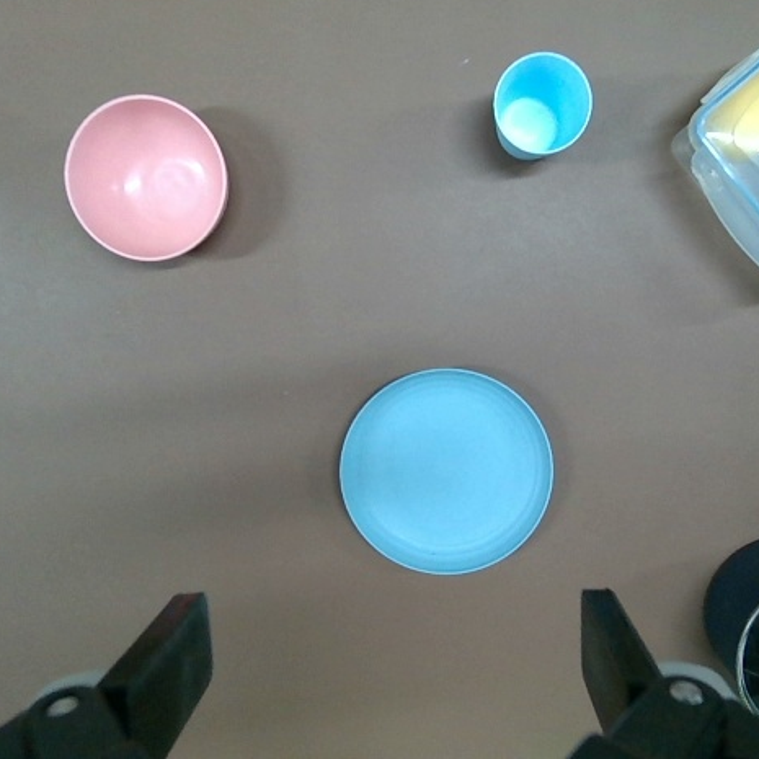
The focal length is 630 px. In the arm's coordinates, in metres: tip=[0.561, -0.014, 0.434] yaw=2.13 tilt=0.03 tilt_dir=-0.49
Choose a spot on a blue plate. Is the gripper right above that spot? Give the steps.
Blue plate: at (444, 452)
Where the gripper would land: (435, 373)
Offset right in the picture ≈ 0.008 m
Offset up in the picture ≈ -0.078 m
Picture right, in the arm's axes = (cos(yaw), sin(yaw)) = (cos(2.13), sin(2.13)) = (-0.531, 0.848)
Picture up, in the arm's axes = (-sin(yaw), cos(yaw)) = (-0.848, -0.531)
Move = offset right × picture right + offset up × picture up = 0.008 × (-0.531, 0.848) + (-0.078) × (-0.848, -0.531) = (0.062, 0.048) m
Target = tip + move = (0.561, -0.014) + (0.062, 0.048) = (0.623, 0.034) m
Length of the move = √(0.062² + 0.048²) = 0.078 m
Lined up (within 0.02 m)? 0.078 ≥ 0.02, so no
